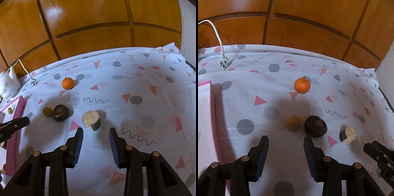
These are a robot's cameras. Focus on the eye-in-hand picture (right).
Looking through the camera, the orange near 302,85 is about 248 millimetres away.
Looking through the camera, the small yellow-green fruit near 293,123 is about 173 millimetres away.
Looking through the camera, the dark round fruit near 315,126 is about 181 millimetres away.
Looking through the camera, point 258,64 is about 292 millimetres away.
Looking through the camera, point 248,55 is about 324 millimetres away.
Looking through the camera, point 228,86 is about 204 millimetres away.
